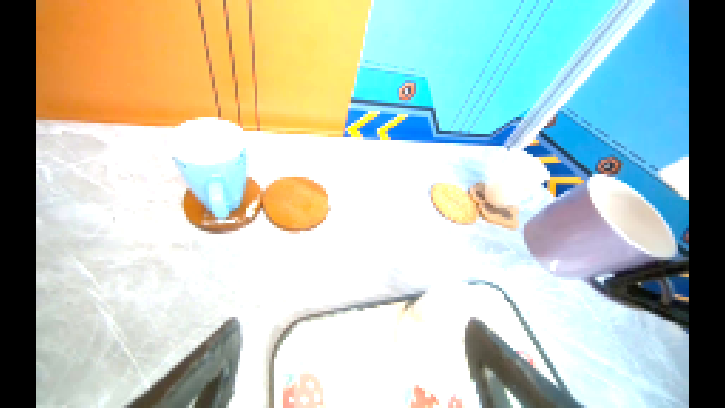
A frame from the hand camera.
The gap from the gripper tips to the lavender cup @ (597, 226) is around 263mm.
